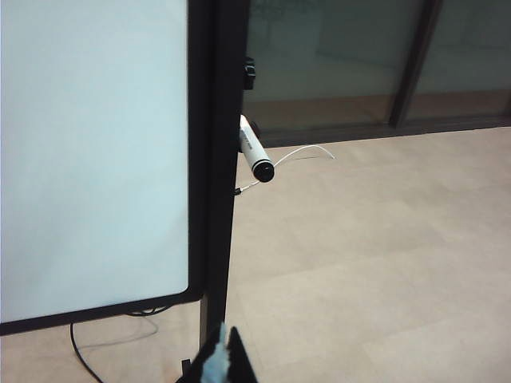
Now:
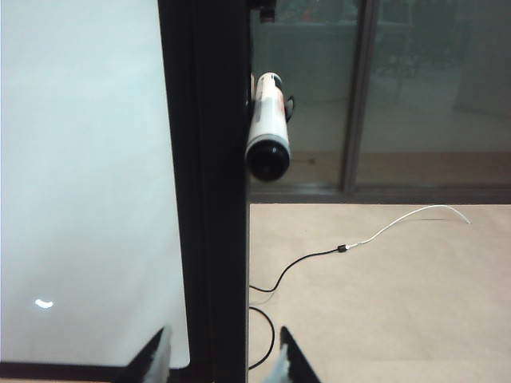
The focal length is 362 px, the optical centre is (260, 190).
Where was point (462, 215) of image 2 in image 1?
[328, 152]
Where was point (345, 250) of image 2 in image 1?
[240, 192]
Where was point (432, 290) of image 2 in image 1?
[310, 216]
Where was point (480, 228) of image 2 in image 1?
[342, 161]
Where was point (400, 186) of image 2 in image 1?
[280, 131]
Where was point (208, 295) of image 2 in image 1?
[213, 240]
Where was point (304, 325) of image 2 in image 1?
hidden
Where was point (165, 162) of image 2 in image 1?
[189, 166]
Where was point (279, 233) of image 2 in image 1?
hidden
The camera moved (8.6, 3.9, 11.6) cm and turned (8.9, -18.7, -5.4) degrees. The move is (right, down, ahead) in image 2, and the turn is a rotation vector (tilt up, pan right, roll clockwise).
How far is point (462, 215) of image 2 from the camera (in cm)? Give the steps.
In image 1: (328, 152)
Lens distortion: small
Without the rotation = (328, 152) rotated by (-8.9, 18.7, 5.4) degrees = (464, 221)
Shift in y = 221 - 215 = 6 px, too small to triangulate
Depth by eye ~ 176.1 cm
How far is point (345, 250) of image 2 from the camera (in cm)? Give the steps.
In image 1: (240, 192)
Lens distortion: small
Without the rotation = (240, 192) rotated by (-8.9, 18.7, 5.4) degrees = (358, 254)
Shift in x = 358 - 345 = 13 px
Pixels from centre = 358 - 260 = 98 px
Depth = (focal length * move right - pixels from centre * move ahead) / shift = (362 * 8.6 - 98 * 11.6) / 13 = (3113.2 - 1136.8) / 13 = 1976.4 / 13 = 152.0 cm
